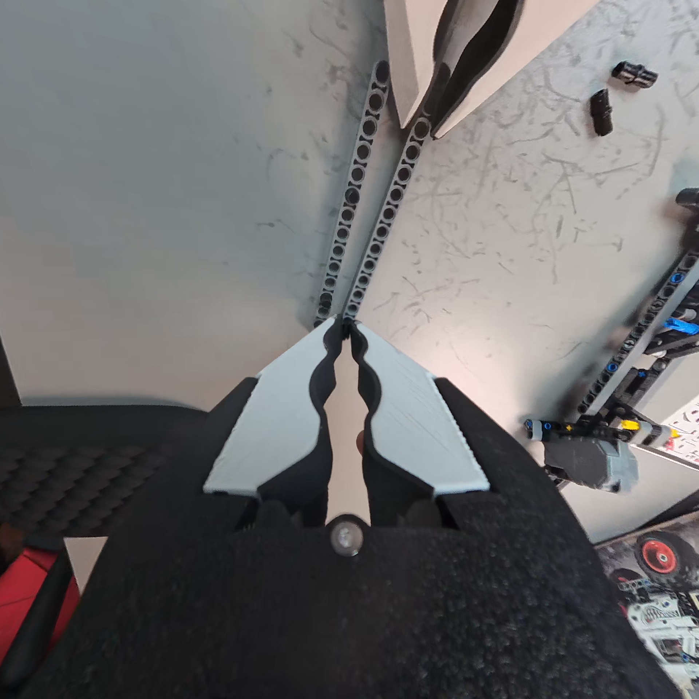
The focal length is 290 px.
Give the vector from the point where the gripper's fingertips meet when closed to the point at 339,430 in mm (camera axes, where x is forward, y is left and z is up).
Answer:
(63, 7, -74)

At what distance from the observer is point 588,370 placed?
200 mm

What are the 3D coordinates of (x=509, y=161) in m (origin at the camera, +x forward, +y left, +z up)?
(0.130, -0.071, 0.083)

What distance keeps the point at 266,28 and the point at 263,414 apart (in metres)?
0.13

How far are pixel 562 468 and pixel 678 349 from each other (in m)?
0.10

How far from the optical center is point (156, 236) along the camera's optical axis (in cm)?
13.6

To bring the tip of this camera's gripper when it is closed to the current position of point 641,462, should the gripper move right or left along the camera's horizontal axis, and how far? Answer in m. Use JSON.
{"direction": "right", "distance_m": 0.263}

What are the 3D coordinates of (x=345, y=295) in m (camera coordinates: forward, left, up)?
(0.159, 0.002, 0.029)

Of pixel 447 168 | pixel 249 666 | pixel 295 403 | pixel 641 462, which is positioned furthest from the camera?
pixel 641 462

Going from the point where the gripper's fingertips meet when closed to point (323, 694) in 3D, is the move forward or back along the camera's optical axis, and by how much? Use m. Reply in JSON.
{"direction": "back", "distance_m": 0.116}

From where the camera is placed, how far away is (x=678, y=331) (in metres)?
0.16

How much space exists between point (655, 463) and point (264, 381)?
14.33 inches

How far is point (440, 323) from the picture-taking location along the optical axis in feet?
0.56

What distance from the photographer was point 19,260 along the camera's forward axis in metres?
0.14

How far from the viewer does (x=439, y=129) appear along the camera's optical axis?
11.3 cm

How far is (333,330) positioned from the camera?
0.409 feet

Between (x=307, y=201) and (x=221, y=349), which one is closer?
(x=307, y=201)

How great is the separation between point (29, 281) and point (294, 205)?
134 mm

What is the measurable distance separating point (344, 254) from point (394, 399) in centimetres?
8.1

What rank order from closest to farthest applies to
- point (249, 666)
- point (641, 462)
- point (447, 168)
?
1. point (249, 666)
2. point (447, 168)
3. point (641, 462)

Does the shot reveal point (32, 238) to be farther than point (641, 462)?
No

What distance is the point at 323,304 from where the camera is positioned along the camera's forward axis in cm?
15.2

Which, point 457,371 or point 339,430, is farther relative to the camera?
point 339,430

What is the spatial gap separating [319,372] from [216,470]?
4.3cm

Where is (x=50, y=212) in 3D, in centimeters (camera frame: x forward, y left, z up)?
(12.7, 13.0, 5.9)

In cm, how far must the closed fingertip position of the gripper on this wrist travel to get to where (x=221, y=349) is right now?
7.8

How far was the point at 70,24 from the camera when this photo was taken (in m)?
0.10
